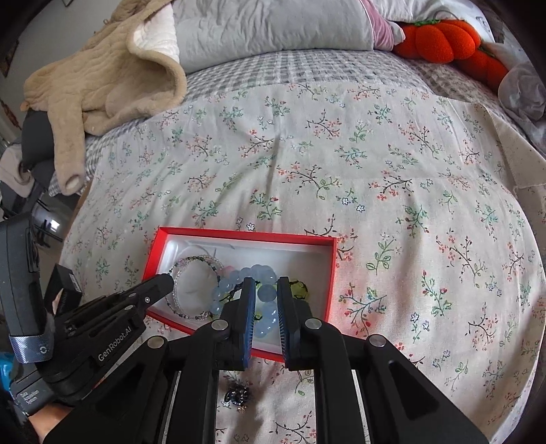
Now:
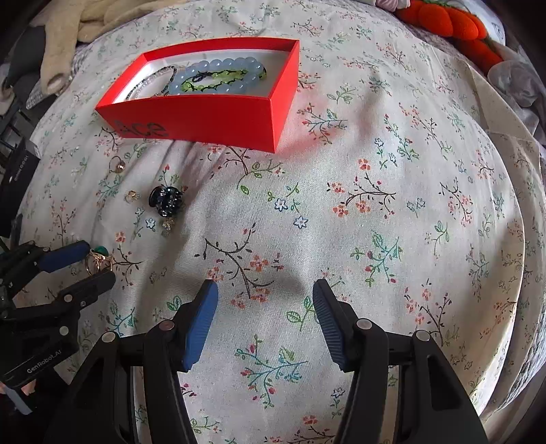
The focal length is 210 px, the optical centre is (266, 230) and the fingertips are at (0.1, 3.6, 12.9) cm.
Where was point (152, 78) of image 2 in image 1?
[183, 264]
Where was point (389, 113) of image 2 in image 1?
[427, 264]
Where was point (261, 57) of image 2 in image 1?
[299, 257]
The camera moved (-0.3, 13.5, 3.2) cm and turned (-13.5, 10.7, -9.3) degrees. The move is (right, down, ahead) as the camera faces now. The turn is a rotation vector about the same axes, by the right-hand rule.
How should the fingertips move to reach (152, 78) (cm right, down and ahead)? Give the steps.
Same point in image 1: (183, 264)
Lens distortion: too large to triangulate
Depth ≈ 15.5 cm
Right of the camera ≈ -12.2 cm
Down from the camera ≈ -16.2 cm
From the fingertips = (right, down, depth) - fingertips = (-12.2, -16.2, 15.5) - (0.1, 3.6, 12.9) = (-12.3, -19.8, 2.6) cm
Would the fingertips close on that exact spot? no
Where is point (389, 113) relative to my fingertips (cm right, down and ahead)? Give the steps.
Same point in image 1: (427, 264)
Lens distortion: too large to triangulate
Depth ≈ 16.4 cm
Right of the camera ≈ 12.7 cm
Down from the camera ≈ -12.1 cm
From the fingertips = (right, down, depth) - fingertips = (12.7, -12.1, 16.4) - (0.1, 3.6, 12.9) = (12.6, -15.7, 3.5) cm
Would the fingertips close on that exact spot? no
